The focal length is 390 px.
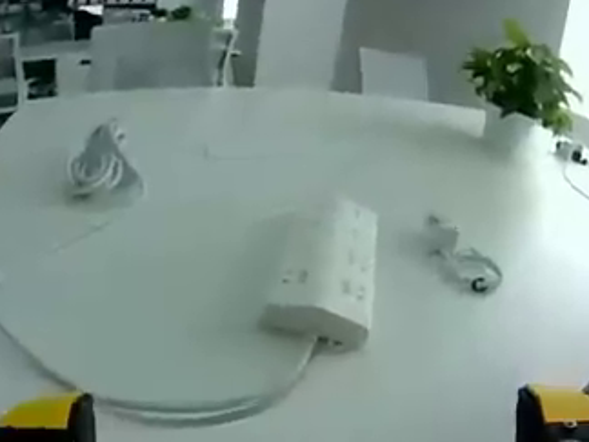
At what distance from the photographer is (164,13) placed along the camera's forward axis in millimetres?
4488

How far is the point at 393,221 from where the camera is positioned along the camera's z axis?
1.666 feet

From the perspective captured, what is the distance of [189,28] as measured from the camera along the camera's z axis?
1214 mm

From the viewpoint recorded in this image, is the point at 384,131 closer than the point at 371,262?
No

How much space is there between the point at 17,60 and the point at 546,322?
8.585ft

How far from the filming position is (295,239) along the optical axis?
1.310ft

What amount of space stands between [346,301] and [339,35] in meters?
2.979

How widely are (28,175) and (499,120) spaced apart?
1.068m

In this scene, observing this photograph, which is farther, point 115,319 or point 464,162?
point 464,162

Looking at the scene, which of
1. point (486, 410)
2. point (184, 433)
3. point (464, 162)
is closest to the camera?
point (184, 433)

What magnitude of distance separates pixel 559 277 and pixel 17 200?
2.442 feet

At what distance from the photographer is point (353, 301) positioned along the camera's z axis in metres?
0.317

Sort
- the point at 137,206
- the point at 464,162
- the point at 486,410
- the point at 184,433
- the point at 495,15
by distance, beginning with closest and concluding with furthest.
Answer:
the point at 184,433 → the point at 486,410 → the point at 137,206 → the point at 464,162 → the point at 495,15

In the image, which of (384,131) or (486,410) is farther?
(384,131)

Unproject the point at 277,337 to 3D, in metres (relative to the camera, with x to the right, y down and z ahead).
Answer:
(-0.014, 0.095, 0.305)

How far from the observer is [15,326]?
0.255 m

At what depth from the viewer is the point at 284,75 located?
285.1cm

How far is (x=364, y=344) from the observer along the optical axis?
30.9 cm

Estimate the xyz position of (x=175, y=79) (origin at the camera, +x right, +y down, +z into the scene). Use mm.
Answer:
(-422, -501, 1252)

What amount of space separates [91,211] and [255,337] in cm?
27.2

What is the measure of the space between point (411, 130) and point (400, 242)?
0.609m

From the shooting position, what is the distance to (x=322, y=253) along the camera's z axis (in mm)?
365

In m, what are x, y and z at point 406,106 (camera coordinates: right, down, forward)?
(0.397, -0.406, 1.285)
